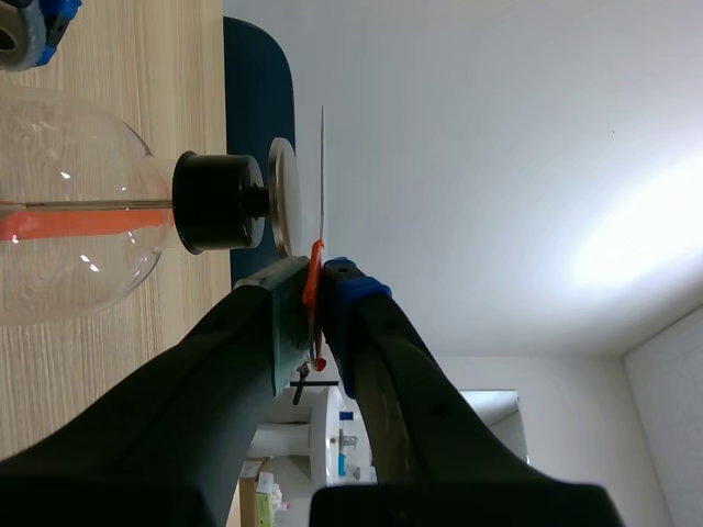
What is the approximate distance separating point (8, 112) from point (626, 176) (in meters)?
1.533

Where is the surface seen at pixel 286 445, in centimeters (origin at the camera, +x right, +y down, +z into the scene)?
(-37.7, 96.4, 223.3)

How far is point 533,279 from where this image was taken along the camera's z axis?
184.8cm

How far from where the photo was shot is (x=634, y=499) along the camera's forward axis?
2.235m

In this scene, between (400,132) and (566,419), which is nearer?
(400,132)

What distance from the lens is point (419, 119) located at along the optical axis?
1.173 metres

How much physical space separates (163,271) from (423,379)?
35.4 cm

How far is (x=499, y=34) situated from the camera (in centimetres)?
98.0

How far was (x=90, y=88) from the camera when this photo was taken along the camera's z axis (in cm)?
27.8

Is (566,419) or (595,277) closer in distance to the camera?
(595,277)

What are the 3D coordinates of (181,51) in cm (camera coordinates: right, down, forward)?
(-17.5, -20.8, 42.1)

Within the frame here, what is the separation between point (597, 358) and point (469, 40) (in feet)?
7.540

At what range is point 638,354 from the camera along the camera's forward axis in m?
2.432

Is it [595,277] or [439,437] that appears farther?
[595,277]

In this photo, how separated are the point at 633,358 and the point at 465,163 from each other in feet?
6.423

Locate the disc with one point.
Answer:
[286,198]

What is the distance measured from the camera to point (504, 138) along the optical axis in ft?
4.008

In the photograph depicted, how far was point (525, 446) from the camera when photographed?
239.6cm
